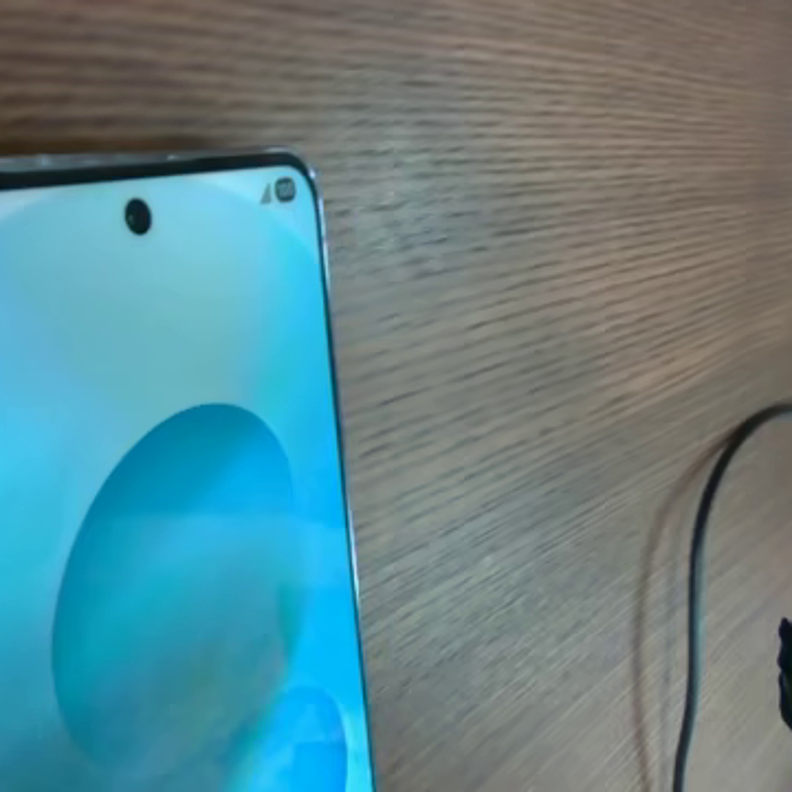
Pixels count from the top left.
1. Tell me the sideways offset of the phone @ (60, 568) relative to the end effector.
Left 46 mm
